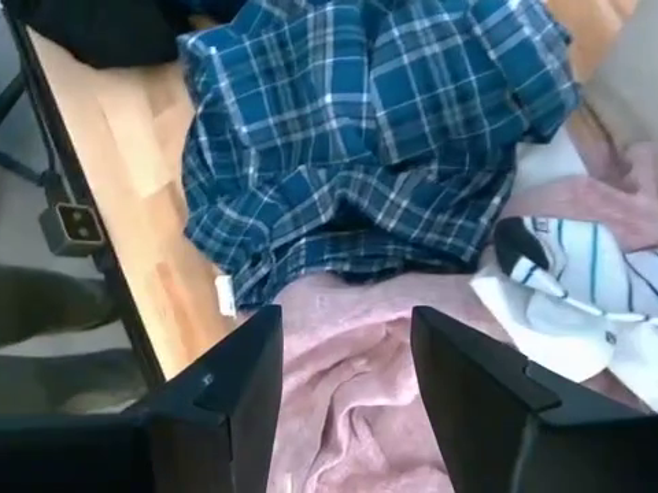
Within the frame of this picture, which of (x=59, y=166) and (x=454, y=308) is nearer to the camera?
(x=454, y=308)

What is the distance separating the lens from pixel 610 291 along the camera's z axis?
0.275 meters

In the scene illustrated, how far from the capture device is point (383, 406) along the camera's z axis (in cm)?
29.5

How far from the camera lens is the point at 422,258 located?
1.055 feet

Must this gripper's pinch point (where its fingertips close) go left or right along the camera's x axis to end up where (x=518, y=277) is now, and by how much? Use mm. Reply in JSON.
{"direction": "right", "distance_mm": 105}

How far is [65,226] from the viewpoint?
1.372ft

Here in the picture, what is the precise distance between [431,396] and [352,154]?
0.259 m

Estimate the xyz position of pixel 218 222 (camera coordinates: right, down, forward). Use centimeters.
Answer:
(-9.3, -2.0, 37.2)

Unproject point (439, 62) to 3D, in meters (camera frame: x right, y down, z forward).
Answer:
(0.074, -0.125, 0.303)

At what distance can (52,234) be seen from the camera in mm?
414

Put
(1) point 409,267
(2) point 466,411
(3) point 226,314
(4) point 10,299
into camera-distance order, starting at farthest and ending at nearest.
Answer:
(4) point 10,299 > (3) point 226,314 > (1) point 409,267 > (2) point 466,411

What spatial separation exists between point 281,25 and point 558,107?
0.719ft

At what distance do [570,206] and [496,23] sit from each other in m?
0.130

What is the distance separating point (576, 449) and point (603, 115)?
354 mm

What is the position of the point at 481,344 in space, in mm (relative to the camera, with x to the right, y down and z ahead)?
(29, 19, 85)

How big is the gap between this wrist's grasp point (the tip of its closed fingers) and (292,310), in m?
0.218

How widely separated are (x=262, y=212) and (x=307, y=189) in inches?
1.78

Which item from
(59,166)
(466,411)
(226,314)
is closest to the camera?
(466,411)

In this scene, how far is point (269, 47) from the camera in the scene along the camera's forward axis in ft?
1.181

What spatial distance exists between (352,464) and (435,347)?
24.2cm

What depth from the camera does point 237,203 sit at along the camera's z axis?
36.7 centimetres

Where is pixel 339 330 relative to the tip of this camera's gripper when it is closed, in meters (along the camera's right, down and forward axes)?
(0.000, 0.037, 0.185)

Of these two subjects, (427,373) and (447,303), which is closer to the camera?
(427,373)

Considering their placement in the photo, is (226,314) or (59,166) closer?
(226,314)

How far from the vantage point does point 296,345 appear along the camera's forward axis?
316 mm

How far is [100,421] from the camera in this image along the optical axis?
0.114ft

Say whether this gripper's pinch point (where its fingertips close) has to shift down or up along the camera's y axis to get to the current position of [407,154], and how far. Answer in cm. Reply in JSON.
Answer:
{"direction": "up", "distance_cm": 8.7}
